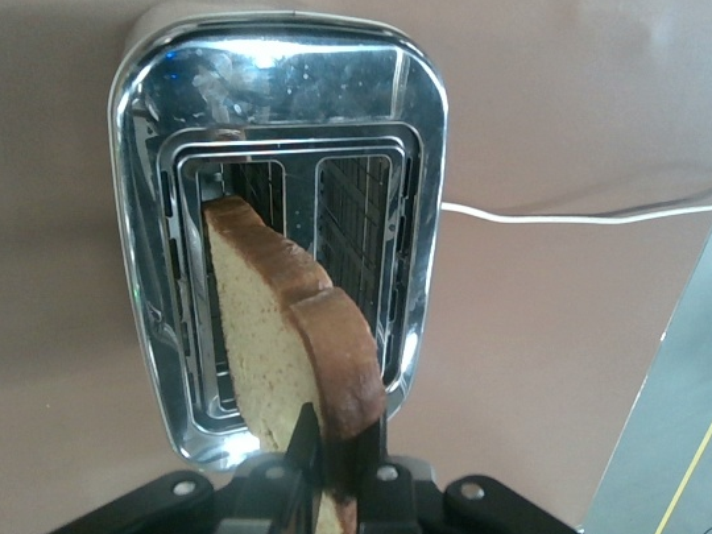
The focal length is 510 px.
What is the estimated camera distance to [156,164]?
21.0 centimetres

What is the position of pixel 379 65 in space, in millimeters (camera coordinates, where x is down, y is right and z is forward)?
(-88, 10, 219)

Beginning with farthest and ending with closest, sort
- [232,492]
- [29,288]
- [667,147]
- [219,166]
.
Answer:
[667,147] > [29,288] > [219,166] > [232,492]

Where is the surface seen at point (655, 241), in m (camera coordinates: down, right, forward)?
(-0.032, 0.383, 0.628)

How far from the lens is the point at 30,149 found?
35.1 centimetres

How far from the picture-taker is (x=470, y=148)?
1.544 feet

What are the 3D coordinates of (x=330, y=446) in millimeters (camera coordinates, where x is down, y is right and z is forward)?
(48, -7, 140)

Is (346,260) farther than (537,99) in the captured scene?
No

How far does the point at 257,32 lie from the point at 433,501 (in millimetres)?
179

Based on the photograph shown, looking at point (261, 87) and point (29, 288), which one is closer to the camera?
point (261, 87)

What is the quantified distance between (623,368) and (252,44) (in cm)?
73.4

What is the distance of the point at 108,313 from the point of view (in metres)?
0.43

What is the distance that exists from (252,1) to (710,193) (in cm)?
59.6

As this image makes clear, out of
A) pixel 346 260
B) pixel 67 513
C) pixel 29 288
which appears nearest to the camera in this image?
pixel 346 260

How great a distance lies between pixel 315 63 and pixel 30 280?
0.31 meters

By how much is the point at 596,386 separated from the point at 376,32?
0.68 m

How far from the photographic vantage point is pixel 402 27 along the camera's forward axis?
1.298 feet

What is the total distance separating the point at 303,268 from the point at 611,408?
2.527ft

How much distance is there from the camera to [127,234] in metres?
0.23

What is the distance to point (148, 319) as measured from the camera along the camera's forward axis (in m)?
0.24

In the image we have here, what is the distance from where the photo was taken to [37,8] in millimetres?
316

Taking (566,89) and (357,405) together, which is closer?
(357,405)

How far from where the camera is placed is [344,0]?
1.222 feet
